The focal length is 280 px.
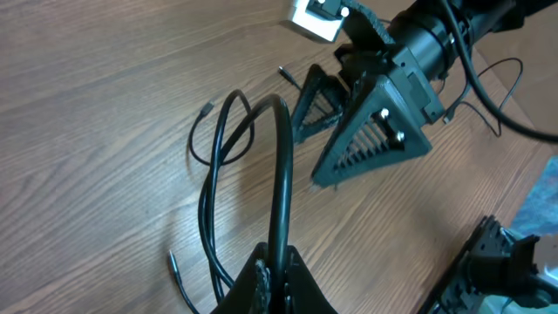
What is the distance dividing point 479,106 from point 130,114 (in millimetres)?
807

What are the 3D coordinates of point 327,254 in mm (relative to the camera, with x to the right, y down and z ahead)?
(75, 154, 450)

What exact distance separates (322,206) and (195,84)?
0.288 meters

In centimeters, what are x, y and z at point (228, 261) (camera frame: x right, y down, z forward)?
(-7.1, 14.4, 39.3)

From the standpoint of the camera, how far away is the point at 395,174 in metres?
0.554

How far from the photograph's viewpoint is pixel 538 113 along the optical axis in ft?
2.567

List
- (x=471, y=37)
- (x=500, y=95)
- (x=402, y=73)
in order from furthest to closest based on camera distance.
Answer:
(x=500, y=95) > (x=471, y=37) > (x=402, y=73)

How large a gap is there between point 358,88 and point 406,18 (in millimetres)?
80

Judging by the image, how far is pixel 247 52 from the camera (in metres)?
0.516

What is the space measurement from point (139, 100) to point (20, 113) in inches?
5.51

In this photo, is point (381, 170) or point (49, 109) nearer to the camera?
point (49, 109)

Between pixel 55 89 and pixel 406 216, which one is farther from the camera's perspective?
pixel 406 216

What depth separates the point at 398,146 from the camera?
0.644 feet

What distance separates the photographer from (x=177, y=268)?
14.43 inches

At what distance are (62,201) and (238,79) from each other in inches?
12.14

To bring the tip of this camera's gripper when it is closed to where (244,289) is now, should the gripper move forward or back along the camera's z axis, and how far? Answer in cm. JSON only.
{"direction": "back", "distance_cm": 3.2}

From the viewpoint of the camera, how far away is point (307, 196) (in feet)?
1.536

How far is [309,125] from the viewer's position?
287 mm

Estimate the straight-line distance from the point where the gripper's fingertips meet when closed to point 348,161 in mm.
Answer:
122

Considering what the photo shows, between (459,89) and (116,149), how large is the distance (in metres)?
0.781

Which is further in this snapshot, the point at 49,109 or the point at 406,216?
the point at 406,216

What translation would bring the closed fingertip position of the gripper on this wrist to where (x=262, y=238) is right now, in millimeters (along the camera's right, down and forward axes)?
(-25, 87, 325)

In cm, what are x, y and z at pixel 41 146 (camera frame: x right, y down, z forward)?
(-30.1, -1.3, 35.4)

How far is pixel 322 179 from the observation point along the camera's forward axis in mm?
205

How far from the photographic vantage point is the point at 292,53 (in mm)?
555

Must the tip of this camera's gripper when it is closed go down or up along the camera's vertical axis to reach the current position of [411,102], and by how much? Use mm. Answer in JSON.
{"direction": "up", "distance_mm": 69}

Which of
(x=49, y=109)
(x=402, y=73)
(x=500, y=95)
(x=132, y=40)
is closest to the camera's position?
(x=402, y=73)
